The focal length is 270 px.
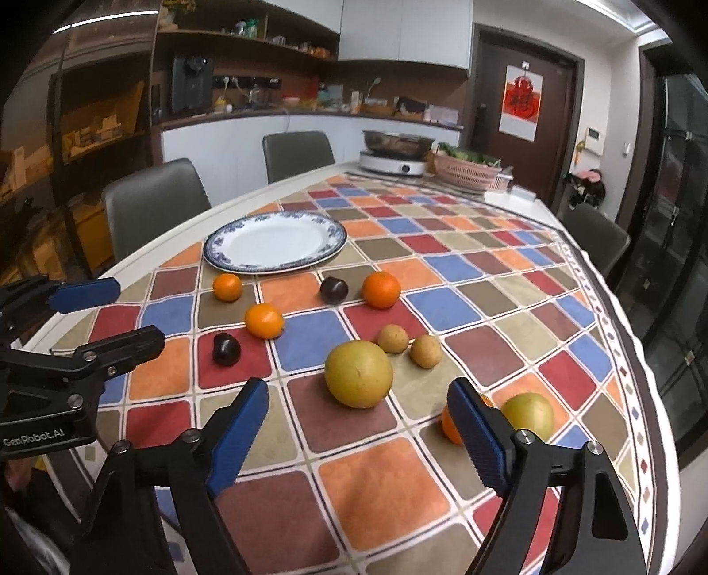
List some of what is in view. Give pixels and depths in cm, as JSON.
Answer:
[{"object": "blue-rimmed white plate", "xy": [275, 240], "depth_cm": 39.7}, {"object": "metal pan", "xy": [396, 153], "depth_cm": 80.4}]

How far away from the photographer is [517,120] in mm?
1624

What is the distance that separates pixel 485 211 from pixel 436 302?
0.484 meters

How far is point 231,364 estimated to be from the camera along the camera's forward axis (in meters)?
0.210

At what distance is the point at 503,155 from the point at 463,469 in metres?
2.521

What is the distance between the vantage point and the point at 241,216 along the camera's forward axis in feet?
1.594

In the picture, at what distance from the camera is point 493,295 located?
1.077 ft

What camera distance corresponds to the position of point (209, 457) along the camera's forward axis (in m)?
0.062

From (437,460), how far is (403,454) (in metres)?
0.025

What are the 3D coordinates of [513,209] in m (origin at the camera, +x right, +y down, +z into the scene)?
(0.486, -0.298, 0.719)

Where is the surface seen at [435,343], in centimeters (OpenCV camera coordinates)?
(6.5, 3.3, 22.3)

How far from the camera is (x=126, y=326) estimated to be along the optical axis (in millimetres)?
229

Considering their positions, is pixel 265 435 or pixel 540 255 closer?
pixel 265 435

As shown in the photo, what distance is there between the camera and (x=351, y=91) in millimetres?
1837

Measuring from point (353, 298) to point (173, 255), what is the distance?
30.5 cm

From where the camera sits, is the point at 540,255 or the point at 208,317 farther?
the point at 540,255

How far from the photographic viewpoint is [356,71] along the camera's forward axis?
1.700 m

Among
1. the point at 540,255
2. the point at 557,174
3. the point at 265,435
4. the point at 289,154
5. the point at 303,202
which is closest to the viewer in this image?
the point at 265,435
